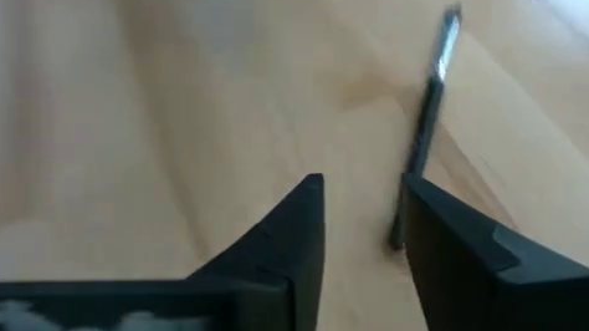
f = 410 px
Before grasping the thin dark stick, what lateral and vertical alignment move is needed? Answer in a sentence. Correction is 54 mm right and 27 mm up.
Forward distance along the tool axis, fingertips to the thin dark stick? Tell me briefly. Approx. 125 mm.
